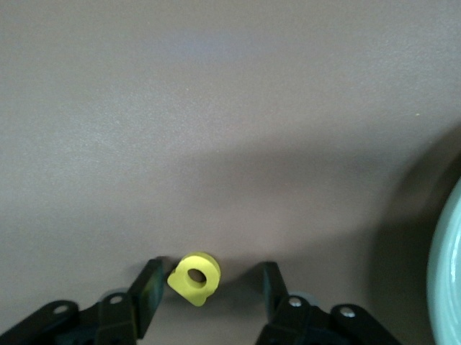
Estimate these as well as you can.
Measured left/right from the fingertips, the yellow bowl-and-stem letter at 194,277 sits 0.01 m to the left.
